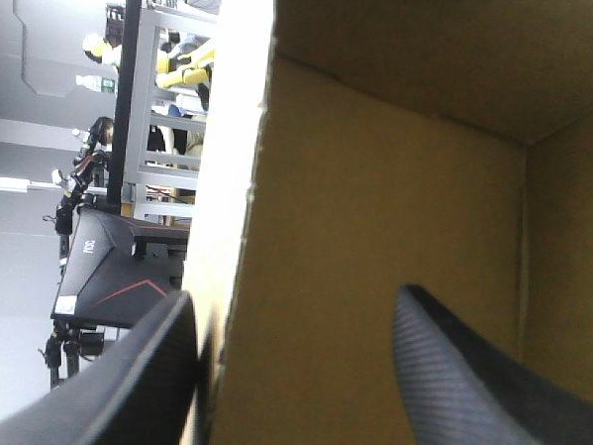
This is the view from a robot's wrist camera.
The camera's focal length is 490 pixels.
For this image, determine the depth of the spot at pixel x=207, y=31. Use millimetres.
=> Depth: 1604 mm.
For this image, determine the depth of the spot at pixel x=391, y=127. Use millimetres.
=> Depth: 230 mm.
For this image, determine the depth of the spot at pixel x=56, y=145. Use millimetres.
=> Depth: 5384 mm.
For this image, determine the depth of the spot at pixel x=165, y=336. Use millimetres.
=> Depth: 95 mm.
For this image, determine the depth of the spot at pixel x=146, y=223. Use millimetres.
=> Depth: 1508 mm.
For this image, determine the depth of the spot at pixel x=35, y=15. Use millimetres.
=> Depth: 4882 mm.
